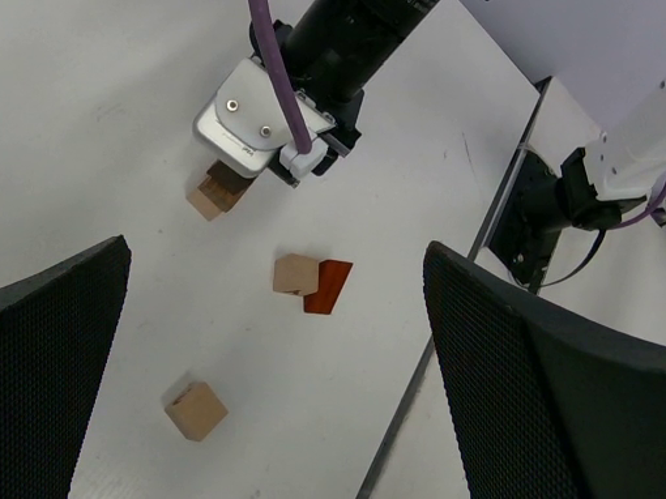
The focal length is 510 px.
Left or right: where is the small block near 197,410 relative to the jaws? Relative to the gripper, the small block near 197,410 is on the left.
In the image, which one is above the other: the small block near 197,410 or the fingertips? In the image, the fingertips are above the small block near 197,410.
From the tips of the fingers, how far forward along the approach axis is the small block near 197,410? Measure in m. In the pointing direction, the distance still to close between the jaws and the small block near 197,410 is 0.030 meters.
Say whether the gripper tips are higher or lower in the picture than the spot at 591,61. In the picture, the gripper tips appear lower than the spot at 591,61.
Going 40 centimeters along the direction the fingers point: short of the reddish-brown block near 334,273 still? no
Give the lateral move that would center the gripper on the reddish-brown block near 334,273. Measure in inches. I need to move sideways to line up with the reddish-brown block near 334,273, and the move is 1.6 inches right.
